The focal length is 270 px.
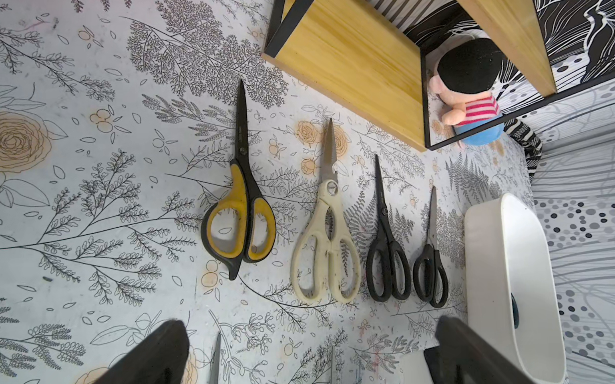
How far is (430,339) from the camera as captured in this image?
359mm

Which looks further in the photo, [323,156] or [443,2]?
[443,2]

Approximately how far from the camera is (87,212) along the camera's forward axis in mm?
185

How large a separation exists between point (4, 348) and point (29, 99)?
0.143 metres

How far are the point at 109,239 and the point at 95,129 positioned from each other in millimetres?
76

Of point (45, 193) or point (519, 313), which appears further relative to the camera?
point (519, 313)

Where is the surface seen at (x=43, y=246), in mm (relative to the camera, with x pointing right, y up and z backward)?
(-165, -32, -170)

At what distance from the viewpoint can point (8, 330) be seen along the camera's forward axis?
157mm

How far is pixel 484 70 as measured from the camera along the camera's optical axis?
451 mm

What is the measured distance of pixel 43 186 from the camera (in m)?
0.175

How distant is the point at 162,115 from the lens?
224mm

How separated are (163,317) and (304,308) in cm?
12.3

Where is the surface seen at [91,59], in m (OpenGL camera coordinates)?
(-0.165, 0.096, -0.202)

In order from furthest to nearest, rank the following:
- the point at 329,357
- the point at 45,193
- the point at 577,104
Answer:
the point at 577,104
the point at 329,357
the point at 45,193

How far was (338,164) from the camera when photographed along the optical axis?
32.8 cm

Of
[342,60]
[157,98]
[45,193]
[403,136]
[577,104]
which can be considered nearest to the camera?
[45,193]

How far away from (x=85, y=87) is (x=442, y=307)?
18.05 inches

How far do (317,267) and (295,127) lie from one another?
0.143 meters

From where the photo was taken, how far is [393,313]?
13.00 inches

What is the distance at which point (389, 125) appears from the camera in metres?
0.387

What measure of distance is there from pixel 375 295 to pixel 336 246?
0.073 meters

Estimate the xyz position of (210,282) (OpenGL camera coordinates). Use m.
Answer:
(-0.078, -0.068, -0.222)

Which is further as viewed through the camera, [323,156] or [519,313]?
[519,313]
